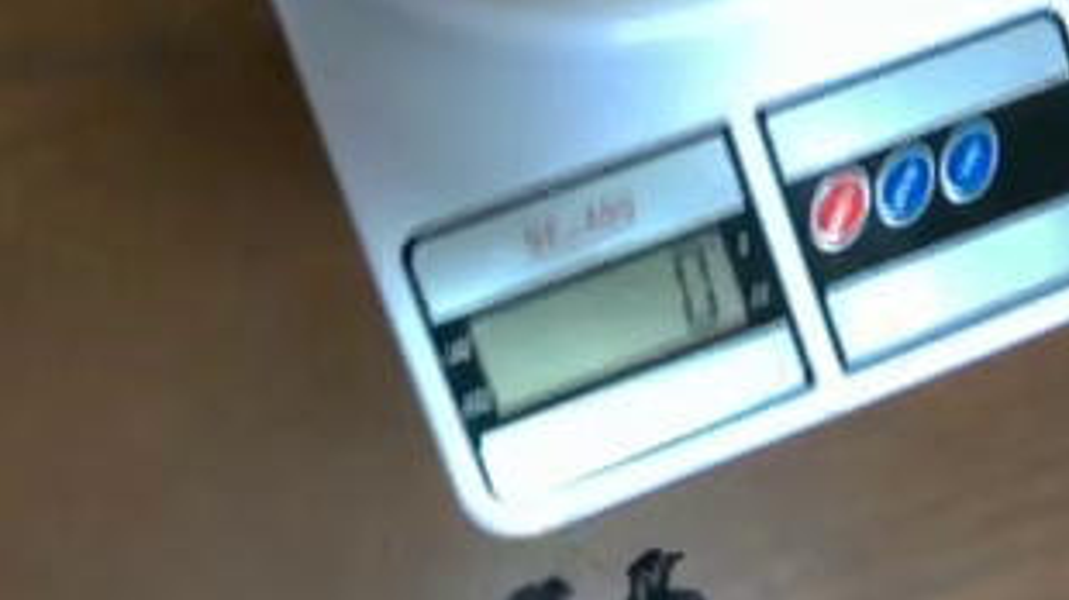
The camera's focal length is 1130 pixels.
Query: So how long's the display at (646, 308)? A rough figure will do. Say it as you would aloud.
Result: Two inches.
